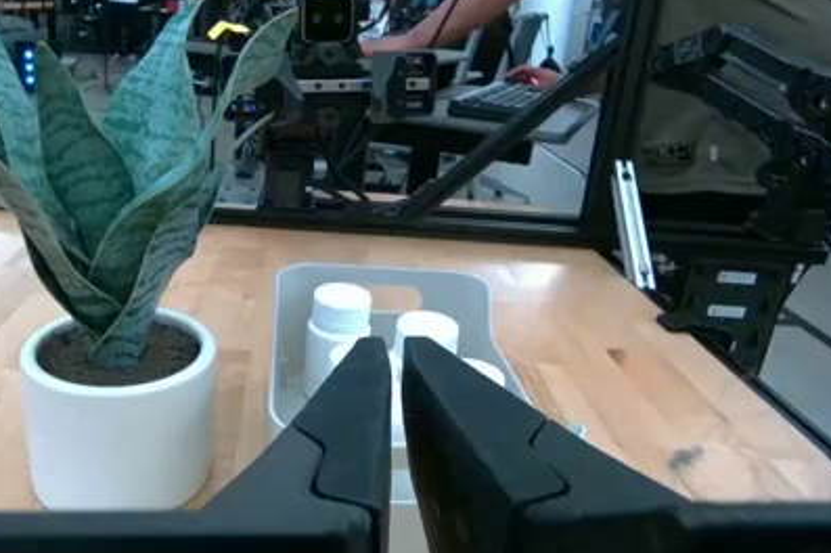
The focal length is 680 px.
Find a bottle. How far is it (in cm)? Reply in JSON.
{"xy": [344, 302], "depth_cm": 41.4}
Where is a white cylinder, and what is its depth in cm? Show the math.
Location: (120, 438)
Edge pixels: (25, 414), (212, 406)
Apparent span = √((212 − 25)² + (414 − 406)²) = 187 px
Real span ≈ 8.7 cm
Distance = focal length × real span ÷ apparent span = 680 × 8.7 ÷ 187 = 31.6 cm
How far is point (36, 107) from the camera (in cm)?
30.1
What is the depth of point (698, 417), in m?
0.456
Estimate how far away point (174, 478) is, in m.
0.334
